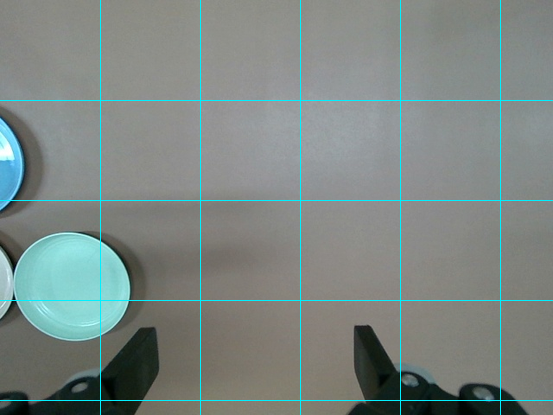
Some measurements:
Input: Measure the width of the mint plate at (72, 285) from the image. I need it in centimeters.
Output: 19.6
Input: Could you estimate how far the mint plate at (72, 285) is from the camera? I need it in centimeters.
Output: 59.6
